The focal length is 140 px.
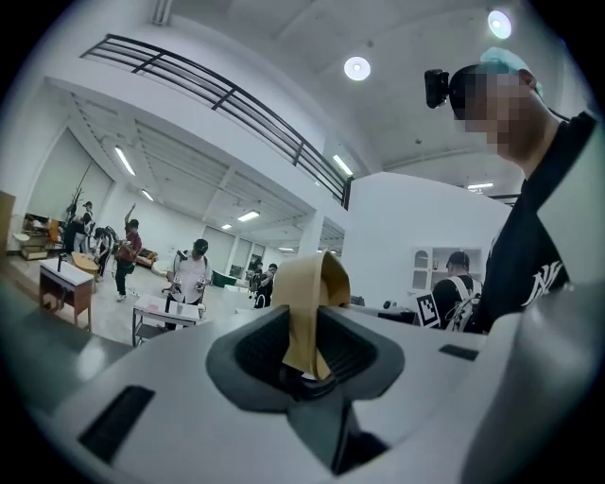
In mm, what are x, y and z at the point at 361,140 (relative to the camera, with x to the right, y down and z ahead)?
(1934, -3190, 3853)

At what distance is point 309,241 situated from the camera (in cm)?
234.4

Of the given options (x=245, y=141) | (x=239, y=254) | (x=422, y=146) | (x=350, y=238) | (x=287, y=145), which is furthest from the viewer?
(x=239, y=254)

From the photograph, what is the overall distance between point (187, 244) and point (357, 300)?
6448 millimetres

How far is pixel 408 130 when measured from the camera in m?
3.066

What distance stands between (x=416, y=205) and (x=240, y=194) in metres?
3.481

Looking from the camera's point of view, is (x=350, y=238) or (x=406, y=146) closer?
(x=350, y=238)

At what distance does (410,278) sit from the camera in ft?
5.712

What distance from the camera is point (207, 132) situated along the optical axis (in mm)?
1251

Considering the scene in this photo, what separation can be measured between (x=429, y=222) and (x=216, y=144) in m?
3.117

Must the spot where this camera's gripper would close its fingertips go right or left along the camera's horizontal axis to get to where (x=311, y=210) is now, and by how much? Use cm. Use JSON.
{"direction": "right", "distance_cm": 17.3}

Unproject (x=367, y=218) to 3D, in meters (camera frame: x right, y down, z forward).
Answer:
(1.323, -0.418, 2.704)

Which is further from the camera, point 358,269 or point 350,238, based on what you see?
point 350,238

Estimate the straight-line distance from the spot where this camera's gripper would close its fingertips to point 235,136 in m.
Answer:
2.096

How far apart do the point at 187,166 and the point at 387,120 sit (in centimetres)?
515.1

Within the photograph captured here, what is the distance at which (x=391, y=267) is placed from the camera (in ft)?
6.607

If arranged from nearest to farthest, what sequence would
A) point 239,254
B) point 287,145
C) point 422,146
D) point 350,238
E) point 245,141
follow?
1. point 245,141
2. point 287,145
3. point 350,238
4. point 422,146
5. point 239,254

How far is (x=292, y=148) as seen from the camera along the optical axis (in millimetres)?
2309

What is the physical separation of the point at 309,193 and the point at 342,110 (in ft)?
9.796

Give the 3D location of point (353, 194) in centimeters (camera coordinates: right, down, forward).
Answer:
(123.2, -108.2, 320.9)

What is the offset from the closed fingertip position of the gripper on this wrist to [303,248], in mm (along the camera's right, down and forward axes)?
(37, 88, 2267)

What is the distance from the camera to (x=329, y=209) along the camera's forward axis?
8.744 ft

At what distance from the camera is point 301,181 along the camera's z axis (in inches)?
86.41

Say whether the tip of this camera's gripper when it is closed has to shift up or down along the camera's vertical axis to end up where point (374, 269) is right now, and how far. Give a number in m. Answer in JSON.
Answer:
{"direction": "down", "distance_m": 0.456}

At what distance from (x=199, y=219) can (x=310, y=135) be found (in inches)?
214.60

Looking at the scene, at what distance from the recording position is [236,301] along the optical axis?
3744mm

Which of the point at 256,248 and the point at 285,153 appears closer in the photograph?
the point at 285,153
